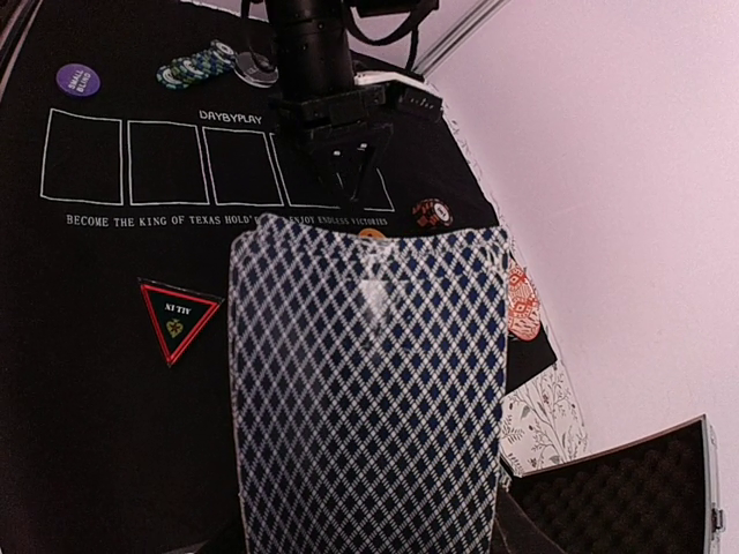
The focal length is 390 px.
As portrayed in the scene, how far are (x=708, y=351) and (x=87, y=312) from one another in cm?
71.1

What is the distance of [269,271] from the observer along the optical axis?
6.9 cm

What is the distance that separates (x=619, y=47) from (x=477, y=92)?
0.964ft

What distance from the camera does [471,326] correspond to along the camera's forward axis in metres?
0.071

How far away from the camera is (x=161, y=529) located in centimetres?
18.8

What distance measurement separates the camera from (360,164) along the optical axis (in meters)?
0.289

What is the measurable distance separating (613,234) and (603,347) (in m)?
0.179

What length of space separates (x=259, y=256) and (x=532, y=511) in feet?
1.232

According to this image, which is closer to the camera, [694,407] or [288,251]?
[288,251]

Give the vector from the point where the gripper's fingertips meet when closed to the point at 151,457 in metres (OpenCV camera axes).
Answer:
(-0.143, 0.065, 0.113)

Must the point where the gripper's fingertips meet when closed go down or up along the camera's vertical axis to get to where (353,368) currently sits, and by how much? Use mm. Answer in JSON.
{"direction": "up", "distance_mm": 36}

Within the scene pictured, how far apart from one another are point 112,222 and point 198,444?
175 mm

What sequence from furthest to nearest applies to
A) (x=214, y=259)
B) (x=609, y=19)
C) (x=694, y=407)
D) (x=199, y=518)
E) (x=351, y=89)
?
(x=609, y=19), (x=694, y=407), (x=214, y=259), (x=351, y=89), (x=199, y=518)

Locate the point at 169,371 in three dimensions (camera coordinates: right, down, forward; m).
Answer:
(-0.139, 0.066, 0.240)

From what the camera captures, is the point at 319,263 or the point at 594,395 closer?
the point at 319,263

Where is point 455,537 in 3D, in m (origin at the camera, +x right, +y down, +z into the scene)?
(0.016, 0.049, 0.061)

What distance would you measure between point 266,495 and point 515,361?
0.491m

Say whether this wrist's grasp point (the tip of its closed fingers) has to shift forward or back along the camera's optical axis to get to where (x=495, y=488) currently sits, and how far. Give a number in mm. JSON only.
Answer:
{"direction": "back", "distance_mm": 30}

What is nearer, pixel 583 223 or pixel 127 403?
pixel 127 403

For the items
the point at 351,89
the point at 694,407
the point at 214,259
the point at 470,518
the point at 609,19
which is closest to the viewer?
the point at 470,518

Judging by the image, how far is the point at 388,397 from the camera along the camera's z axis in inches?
2.68

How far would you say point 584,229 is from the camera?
22.27 inches

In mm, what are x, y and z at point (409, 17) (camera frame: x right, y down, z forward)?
(27, -184, 240)

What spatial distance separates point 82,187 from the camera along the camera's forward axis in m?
0.242

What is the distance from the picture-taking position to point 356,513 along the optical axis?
0.206 feet

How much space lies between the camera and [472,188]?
0.638 metres

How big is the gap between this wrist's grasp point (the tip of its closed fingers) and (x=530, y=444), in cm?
43.9
